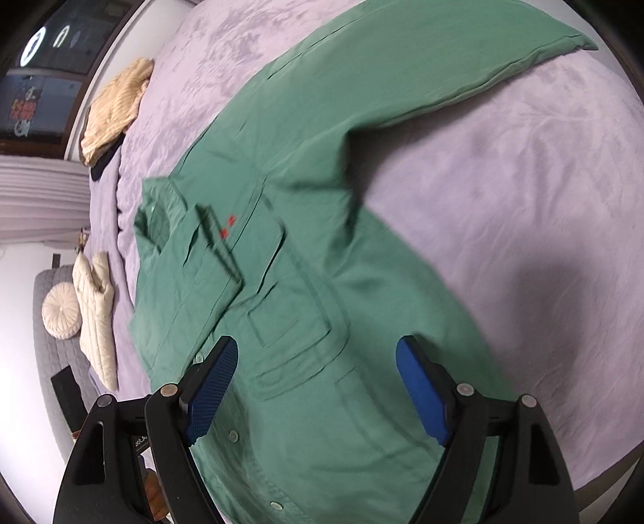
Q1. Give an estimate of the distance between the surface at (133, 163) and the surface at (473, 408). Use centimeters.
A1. About 80.2 cm.

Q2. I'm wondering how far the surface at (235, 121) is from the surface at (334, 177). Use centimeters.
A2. It comes to 17.8 cm.

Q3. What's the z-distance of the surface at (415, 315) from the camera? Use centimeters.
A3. The camera is 13.1 cm from the surface at (415, 315).

